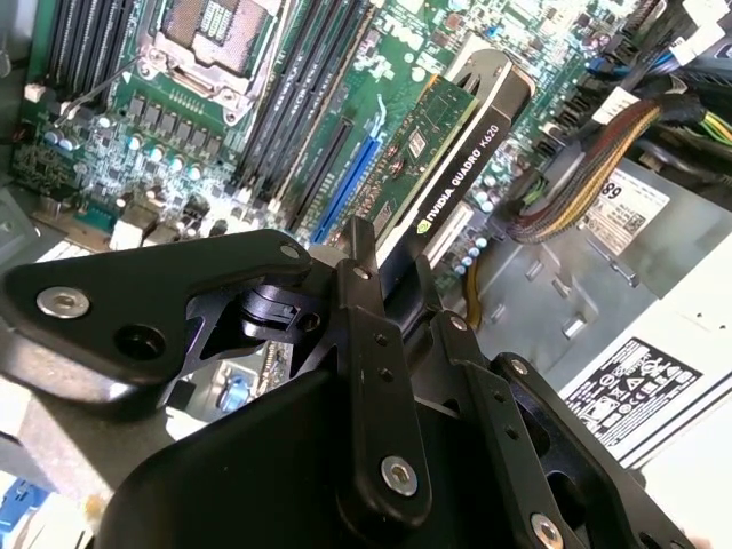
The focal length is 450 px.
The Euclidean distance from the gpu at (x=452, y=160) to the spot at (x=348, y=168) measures nineteen centimetres.
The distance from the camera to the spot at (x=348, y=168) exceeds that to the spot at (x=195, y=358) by twenty-two centimetres.
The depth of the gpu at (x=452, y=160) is thirteen centimetres.
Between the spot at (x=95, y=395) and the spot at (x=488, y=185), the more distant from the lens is the spot at (x=488, y=185).
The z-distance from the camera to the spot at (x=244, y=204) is thirty-two centimetres.
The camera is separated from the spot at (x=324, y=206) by thirty-three centimetres.
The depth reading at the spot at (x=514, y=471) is seven centimetres.
